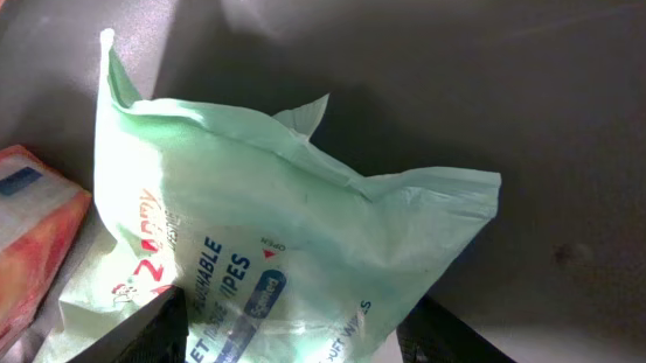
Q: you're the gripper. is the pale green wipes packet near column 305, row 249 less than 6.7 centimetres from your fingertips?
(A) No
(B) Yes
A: (B) Yes
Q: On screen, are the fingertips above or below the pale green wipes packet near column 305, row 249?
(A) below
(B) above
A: (A) below
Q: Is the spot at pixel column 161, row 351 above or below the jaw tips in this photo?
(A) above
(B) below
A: (B) below
